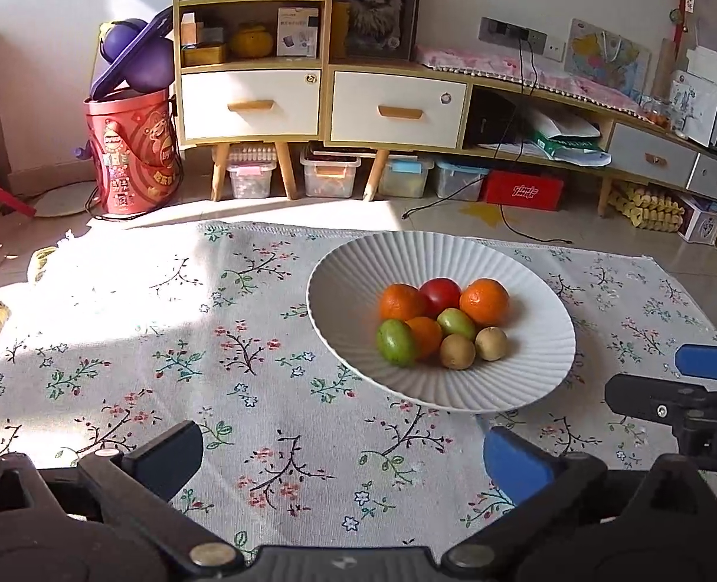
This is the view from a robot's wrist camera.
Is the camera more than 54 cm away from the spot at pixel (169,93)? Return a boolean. True
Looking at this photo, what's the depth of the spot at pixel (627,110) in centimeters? Looks like 120.3 cm.
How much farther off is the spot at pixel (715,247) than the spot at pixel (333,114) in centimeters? 39.0 cm more distance.
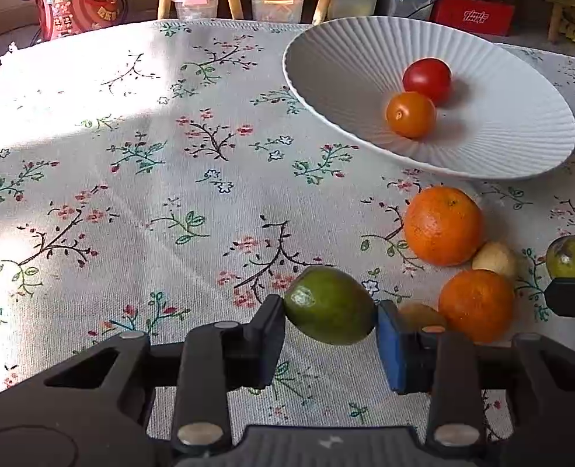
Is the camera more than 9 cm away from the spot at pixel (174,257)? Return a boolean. True
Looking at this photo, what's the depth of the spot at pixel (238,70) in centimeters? Looks like 34.1 cm.
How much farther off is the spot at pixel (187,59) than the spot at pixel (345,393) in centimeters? 16.6 cm more distance.
